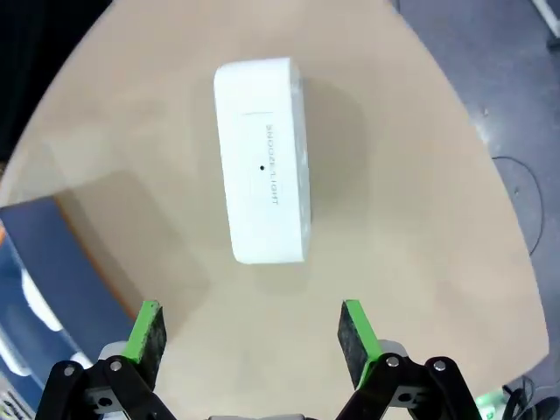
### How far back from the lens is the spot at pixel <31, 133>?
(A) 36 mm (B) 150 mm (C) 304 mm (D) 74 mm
C

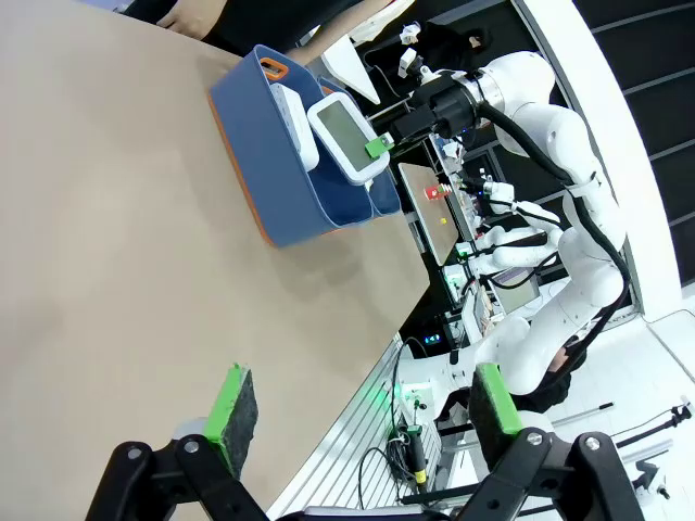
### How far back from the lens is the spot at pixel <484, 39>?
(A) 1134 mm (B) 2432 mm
B

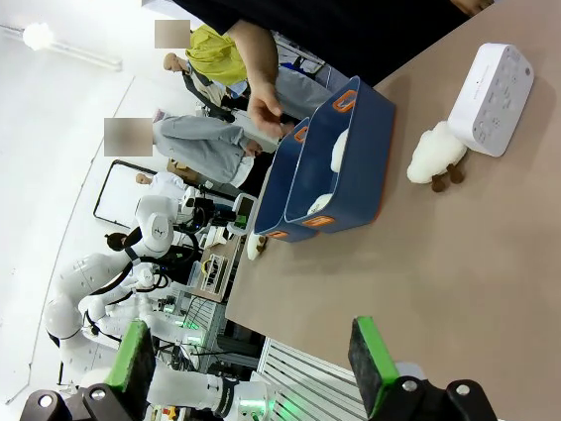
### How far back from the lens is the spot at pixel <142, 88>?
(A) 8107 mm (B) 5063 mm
B

